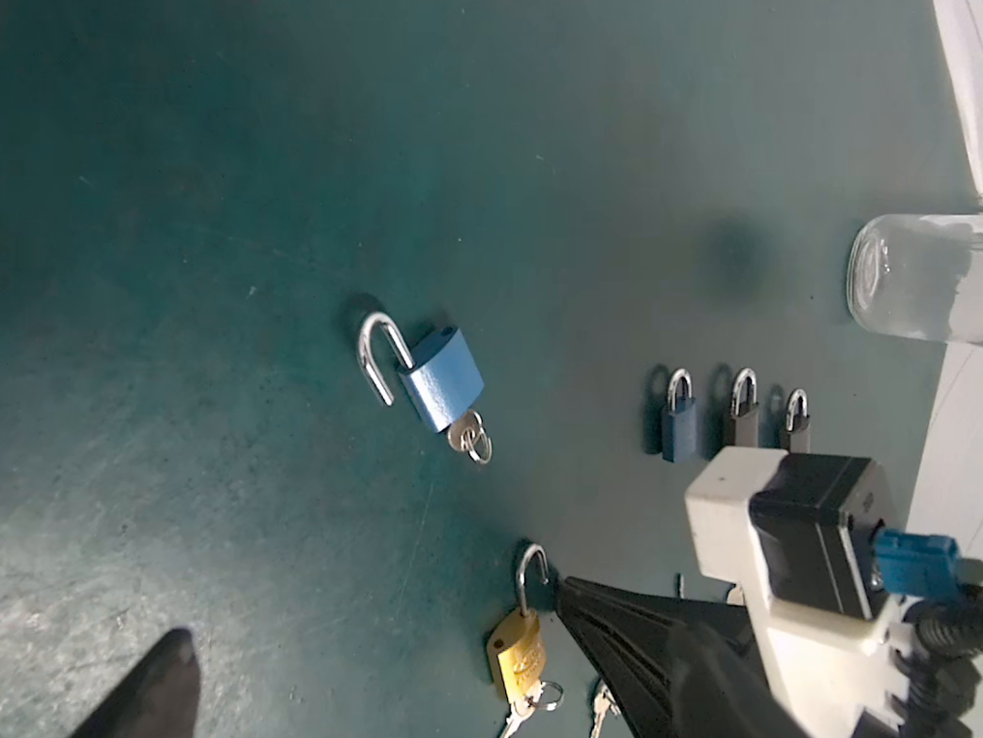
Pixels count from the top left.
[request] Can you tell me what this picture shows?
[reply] A robot gripper's view of a dark green surface with several padlocks, some keys, a clear glass container and a white and black device with a blue connector.
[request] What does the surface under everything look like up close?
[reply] It is dark green with scuffs, scratches and small pale specks.
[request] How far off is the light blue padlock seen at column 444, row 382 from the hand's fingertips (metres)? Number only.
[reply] 0.121
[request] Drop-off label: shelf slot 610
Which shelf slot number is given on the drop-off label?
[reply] The label gives shelf slot 610.
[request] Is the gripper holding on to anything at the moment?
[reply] No, it doesn't appear to be holding anything.
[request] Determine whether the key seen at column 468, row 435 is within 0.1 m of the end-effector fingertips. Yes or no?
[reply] No
